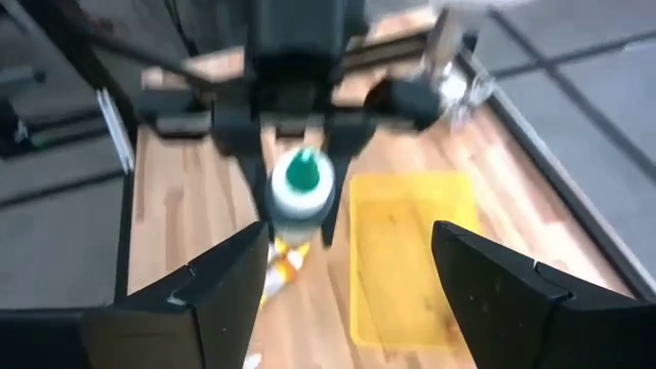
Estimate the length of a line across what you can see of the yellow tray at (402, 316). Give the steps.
Physical size: about 25.3 cm
Edge pixels: (414, 174), (415, 347)
Size in pixels = sqrt((415 - 414)^2 + (347 - 174)^2) = 173 px
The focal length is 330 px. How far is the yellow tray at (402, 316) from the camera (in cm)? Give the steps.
Distance from the camera = focal length * physical size / size in pixels = 330 * 25.3 / 173 = 48.3 cm
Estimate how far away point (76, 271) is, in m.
1.447
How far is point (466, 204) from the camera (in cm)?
55.9
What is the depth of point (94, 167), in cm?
176.9
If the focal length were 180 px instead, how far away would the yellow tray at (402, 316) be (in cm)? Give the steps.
Distance from the camera = focal length * physical size / size in pixels = 180 * 25.3 / 173 = 26.3 cm
